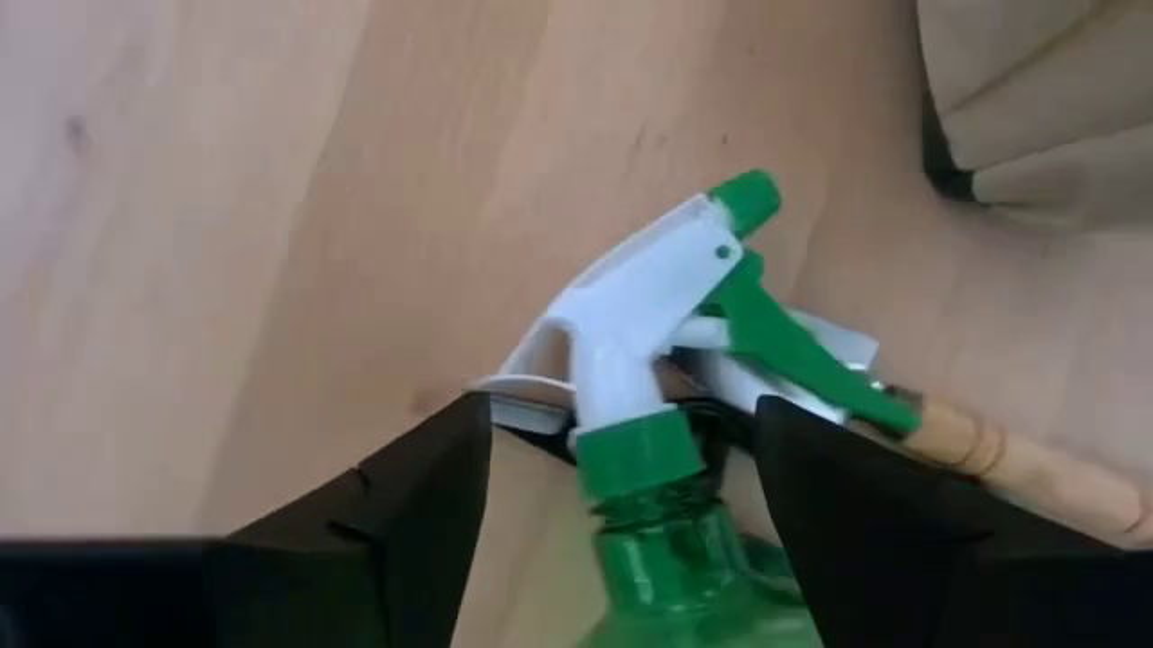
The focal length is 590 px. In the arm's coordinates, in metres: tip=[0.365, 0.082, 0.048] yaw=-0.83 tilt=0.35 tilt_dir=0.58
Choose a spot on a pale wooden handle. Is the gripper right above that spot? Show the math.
Pale wooden handle: at (1063, 486)
Going straight down, the gripper lands at: (617, 406)
Error right in the image ~ 0.141 m
Error up in the image ~ -0.033 m
Image right, in the arm's axes = (cos(yaw), sin(yaw)) = (cos(-0.83), sin(-0.83)) = (0.675, -0.738)
Image up, in the arm's axes = (-sin(yaw), cos(yaw)) = (0.738, 0.675)
Move = error right * image right + error up * image up = 0.141 * (0.675, -0.738) + (-0.033) * (0.738, 0.675) = (0.071, -0.126) m
Target = tip + move = (0.365, 0.082) + (0.071, -0.126) = (0.436, -0.044) m
Distance to move = sqrt(0.071**2 + (-0.126)**2) = 0.145 m
Lined up (within 0.02 m)? 0.145 >= 0.02, so no
